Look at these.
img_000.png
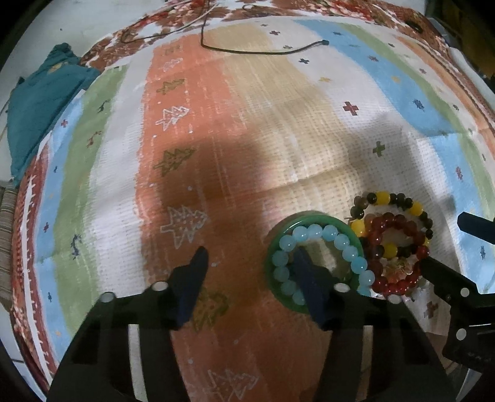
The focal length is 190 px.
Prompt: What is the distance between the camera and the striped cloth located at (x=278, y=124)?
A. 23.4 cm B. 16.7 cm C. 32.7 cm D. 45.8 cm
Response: B.

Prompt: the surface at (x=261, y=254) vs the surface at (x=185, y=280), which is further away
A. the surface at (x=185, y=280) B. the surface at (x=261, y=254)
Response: B.

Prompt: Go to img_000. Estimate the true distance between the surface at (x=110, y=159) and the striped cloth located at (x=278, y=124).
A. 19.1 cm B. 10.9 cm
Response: A.

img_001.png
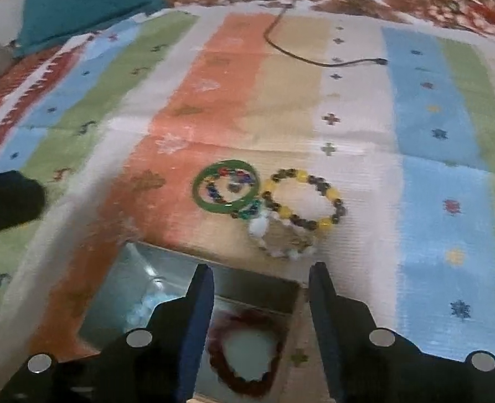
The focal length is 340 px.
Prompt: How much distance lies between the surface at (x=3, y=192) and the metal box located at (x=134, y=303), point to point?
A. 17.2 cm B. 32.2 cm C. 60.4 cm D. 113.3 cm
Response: A.

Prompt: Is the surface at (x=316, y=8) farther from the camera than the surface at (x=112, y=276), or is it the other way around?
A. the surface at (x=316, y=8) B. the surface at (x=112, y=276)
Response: A.

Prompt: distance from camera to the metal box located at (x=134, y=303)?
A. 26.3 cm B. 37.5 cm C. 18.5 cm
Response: A.

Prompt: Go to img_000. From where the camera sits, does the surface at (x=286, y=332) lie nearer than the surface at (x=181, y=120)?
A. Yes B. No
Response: A.

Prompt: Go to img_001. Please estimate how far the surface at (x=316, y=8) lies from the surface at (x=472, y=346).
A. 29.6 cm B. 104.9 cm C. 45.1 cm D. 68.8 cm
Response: D.

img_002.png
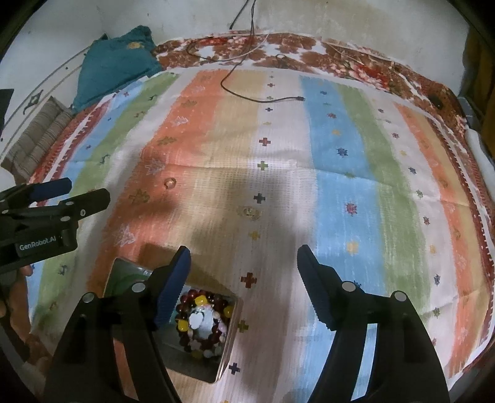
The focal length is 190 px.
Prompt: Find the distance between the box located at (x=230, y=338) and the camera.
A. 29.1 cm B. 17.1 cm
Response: B.

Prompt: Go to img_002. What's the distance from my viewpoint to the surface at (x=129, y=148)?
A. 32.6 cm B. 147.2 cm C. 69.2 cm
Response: A.

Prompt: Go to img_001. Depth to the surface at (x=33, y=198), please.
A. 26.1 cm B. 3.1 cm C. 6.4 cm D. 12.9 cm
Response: D.

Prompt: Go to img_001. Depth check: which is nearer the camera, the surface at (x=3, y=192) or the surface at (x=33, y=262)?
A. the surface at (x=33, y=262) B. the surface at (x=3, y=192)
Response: B.

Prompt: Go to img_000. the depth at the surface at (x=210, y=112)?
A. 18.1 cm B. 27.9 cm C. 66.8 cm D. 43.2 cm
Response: A.

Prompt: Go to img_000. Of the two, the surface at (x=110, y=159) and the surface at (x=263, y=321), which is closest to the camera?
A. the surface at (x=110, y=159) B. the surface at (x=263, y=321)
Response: B.

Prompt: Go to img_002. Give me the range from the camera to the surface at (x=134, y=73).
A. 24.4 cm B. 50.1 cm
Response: B.

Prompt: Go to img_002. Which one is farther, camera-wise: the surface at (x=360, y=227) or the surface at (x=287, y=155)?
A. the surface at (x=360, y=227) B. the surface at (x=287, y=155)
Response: B.

